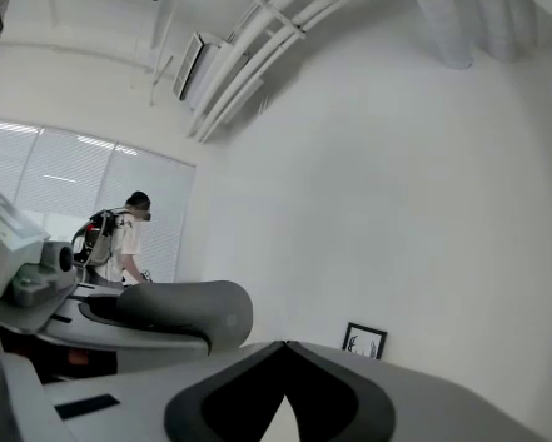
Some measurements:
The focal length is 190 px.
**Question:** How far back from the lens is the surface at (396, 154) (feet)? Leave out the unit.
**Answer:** 2.1

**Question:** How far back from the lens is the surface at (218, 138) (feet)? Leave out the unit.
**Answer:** 9.1

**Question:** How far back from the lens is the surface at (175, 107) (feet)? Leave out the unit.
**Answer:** 8.0

